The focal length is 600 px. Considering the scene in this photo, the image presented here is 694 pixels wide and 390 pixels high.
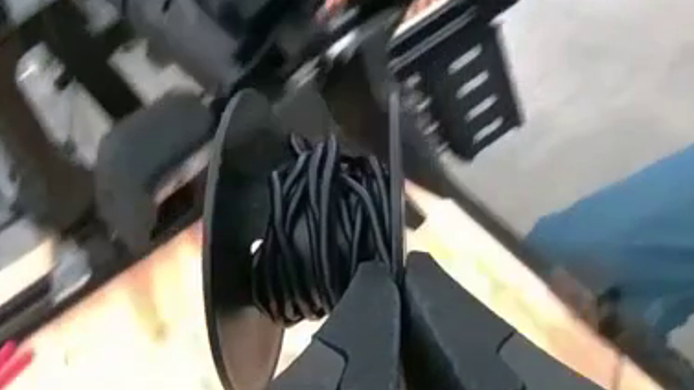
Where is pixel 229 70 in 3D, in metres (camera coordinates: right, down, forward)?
(-0.047, -0.050, 0.237)

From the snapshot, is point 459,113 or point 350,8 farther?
point 459,113

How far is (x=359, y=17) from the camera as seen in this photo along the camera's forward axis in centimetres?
27.0

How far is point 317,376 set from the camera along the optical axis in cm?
6.3

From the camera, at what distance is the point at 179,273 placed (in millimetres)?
720

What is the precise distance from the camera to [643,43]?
1.770 meters

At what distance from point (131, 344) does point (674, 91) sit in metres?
1.519

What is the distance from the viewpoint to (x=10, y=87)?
53.1cm

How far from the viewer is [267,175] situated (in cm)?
14.5

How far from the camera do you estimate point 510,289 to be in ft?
1.697

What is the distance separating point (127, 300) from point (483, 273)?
0.434m

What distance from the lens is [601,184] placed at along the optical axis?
58.27 inches

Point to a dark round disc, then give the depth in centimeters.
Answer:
(234, 275), 13.4 centimeters

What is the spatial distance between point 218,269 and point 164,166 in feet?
0.265

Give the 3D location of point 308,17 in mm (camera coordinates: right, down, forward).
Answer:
(-16, -72, 241)

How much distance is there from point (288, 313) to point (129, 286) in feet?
2.172

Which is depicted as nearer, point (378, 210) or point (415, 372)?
point (415, 372)

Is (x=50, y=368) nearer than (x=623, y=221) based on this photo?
No
